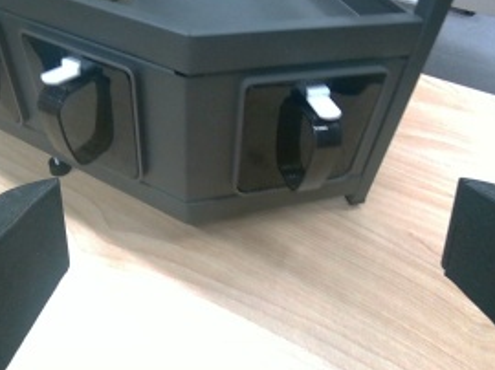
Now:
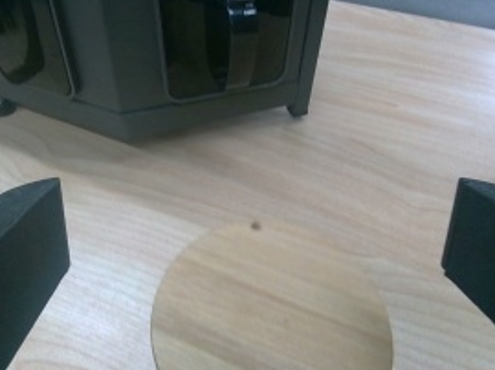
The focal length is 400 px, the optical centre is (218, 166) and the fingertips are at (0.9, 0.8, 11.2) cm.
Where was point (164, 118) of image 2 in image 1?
[226, 205]
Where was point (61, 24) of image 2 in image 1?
[140, 121]
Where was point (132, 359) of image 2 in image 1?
out of view
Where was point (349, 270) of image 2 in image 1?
out of view
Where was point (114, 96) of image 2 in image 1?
[182, 187]
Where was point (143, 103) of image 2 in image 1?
[209, 193]
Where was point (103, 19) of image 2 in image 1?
[185, 123]
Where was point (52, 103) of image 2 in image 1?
[114, 177]
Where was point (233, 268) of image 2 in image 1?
out of view
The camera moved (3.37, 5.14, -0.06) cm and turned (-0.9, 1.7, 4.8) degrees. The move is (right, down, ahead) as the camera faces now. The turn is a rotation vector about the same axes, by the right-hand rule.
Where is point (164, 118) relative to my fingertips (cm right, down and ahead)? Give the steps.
In image 1: (226, 205)
Lens distortion: small
Without the rotation = (226, 205) rotated by (0.9, -1.7, -4.8) degrees = (217, 198)
Parallax in y = 198 − 118 = 80 px
Pixels from centre = 198 − 166 = 32 px
Depth = (focal length × move down − pixels from centre × move ahead) ÷ parallax = (400 × 5.14 − 32 × (-0.06)) ÷ 80 = (2056 − (-1.92)) ÷ 80 = 2057.92 ÷ 80 = 25.7 cm
Right of the camera = (x − centre x) × depth ÷ focal length = (164 − 218) × 25.7 ÷ 400 = -3.5 cm
Down from the camera = (y − centre y) × depth ÷ focal length = (118 − 166) × 25.7 ÷ 400 = -3.1 cm
From the fingertips = (right, down, depth) − fingertips = (-3.5, -3.1, 25.7) − (0.9, 0.8, 11.2) = (-4.4, -3.9, 14.5) cm
Between the fingers? no
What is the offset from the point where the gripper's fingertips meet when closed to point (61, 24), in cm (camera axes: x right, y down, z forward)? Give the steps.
In image 1: (140, 121)
Lens distortion: small
Without the rotation = (140, 121) rotated by (0.9, -1.7, -4.8) degrees = (124, 122)
Parallax in y = 122 − 24 = 98 px
Pixels from centre = 122 − 166 = -44 px
Depth = (focal length × move down − pixels from centre × move ahead) ÷ parallax = (400 × 5.14 − (-44) × (-0.06)) ÷ 98 = (2056 − 2.64) ÷ 98 = 2053.36 ÷ 98 = 21.0 cm
Right of the camera = (x − centre x) × depth ÷ focal length = (61 − 218) × 21.0 ÷ 400 = -8.2 cm
Down from the camera = (y − centre y) × depth ÷ focal length = (24 − 166) × 21.0 ÷ 400 = -7.5 cm
From the fingertips = (right, down, depth) − fingertips = (-8.2, -7.5, 21.0) − (0.9, 0.8, 11.2) = (-9.1, -8.3, 9.8) cm
Between the fingers? no
